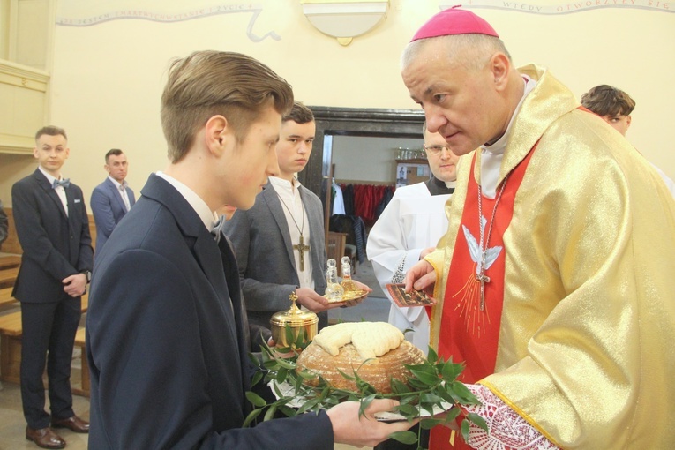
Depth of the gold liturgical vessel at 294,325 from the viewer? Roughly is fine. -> ~2.6m
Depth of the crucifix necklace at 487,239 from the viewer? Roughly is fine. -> ~2.4m
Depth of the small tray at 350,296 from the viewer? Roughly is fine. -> ~3.0m
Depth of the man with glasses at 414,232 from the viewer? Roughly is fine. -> ~3.7m
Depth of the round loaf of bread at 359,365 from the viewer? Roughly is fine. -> ~2.0m
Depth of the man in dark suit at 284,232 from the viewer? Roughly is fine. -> ~3.2m
